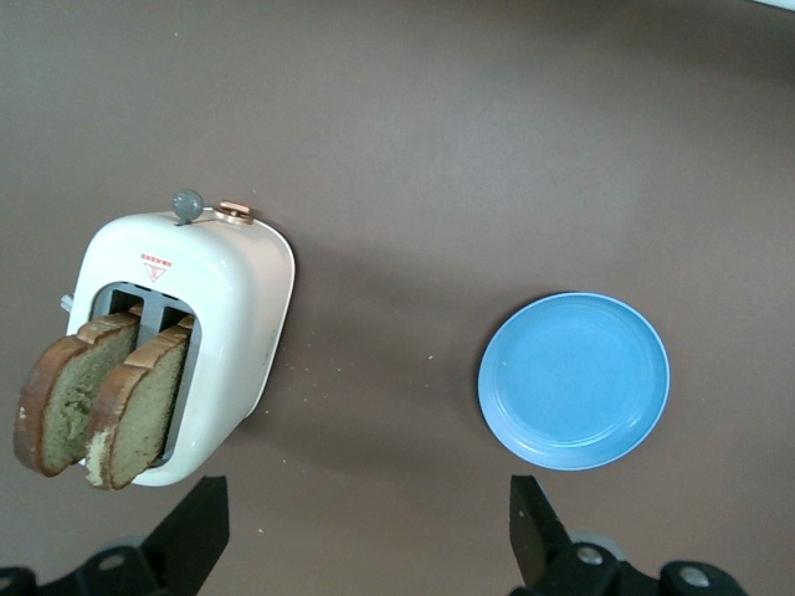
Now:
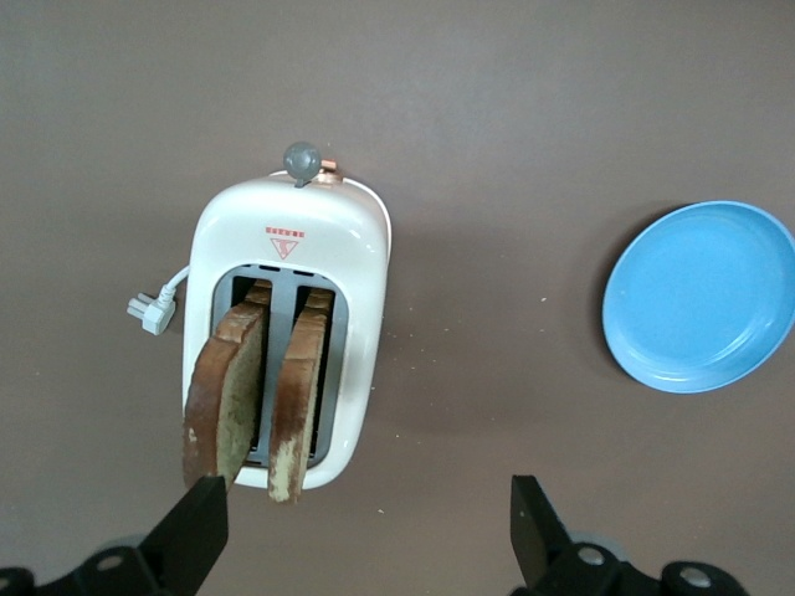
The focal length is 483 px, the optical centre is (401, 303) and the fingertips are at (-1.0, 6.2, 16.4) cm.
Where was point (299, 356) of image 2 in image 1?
[137, 364]
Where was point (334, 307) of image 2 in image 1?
[193, 329]
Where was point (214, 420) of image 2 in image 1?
[43, 403]
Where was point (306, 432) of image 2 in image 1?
[131, 430]
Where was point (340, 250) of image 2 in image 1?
[202, 282]
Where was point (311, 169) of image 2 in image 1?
[192, 212]
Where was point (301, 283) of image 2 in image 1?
[167, 305]
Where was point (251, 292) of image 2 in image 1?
[136, 305]
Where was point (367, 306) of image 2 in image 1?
[219, 333]
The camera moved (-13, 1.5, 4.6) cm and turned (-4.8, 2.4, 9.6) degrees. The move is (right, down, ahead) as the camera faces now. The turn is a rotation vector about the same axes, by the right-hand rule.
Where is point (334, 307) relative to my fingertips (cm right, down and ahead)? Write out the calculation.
In image 1: (193, 329)
Lens distortion: small
With the camera's turn undone = (193, 329) rotated by (4.8, -2.4, -9.6) degrees = (174, 325)
Parallax in x = 174 − 334 = -160 px
Pixels from centre = 174 − 401 = -227 px
Depth = (focal length × move right − pixels from centre × move ahead) ÷ parallax = (483 × (-13) − (-227) × 4.6) ÷ (-160) = (-6279 − (-1044.2)) ÷ (-160) = -5234.8 ÷ (-160) = 32.7 cm
Right of the camera = (x − centre x) × depth ÷ focal length = (334 − 401) × 32.7 ÷ 483 = -4.5 cm
Down from the camera = (y − centre y) × depth ÷ focal length = (307 − 303) × 32.7 ÷ 483 = 0.3 cm
Offset = (right, down, depth) − fingertips = (-4.5, 0.3, 32.7) − (-1.0, 6.2, 16.4) = (-3.5, -5.9, 16.3) cm
Between the fingers? no
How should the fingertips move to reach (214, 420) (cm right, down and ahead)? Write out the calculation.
In image 1: (43, 403)
Lens distortion: small
With the camera's turn undone = (43, 403) rotated by (4.8, -2.4, -9.6) degrees = (37, 424)
Parallax in x = 37 − 214 = -177 px
Pixels from centre = 37 − 401 = -364 px
Depth = (focal length × move right − pixels from centre × move ahead) ÷ parallax = (483 × (-13) − (-364) × 4.6) ÷ (-177) = (-6279 − (-1674.4)) ÷ (-177) = -4604.6 ÷ (-177) = 26.0 cm
Right of the camera ≈ -10.2 cm
Down from the camera ≈ 6.4 cm
Offset = (right, down, depth) − fingertips = (-10.2, 6.4, 26.0) − (-1.0, 6.2, 16.4) = (-9.2, 0.2, 9.6) cm
Between the fingers? no
